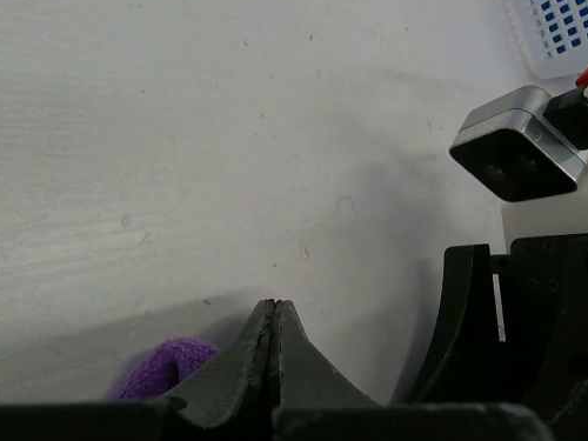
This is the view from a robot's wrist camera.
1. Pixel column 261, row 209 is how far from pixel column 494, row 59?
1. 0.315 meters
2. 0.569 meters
1
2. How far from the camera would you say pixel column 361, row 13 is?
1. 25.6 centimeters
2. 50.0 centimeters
1
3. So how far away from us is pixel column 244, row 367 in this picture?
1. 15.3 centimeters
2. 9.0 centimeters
2
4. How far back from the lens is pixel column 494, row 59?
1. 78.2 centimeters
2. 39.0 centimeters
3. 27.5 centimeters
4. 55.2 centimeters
2
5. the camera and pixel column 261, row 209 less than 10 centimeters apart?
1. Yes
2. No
2
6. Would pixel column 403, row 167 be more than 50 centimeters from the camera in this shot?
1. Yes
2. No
2
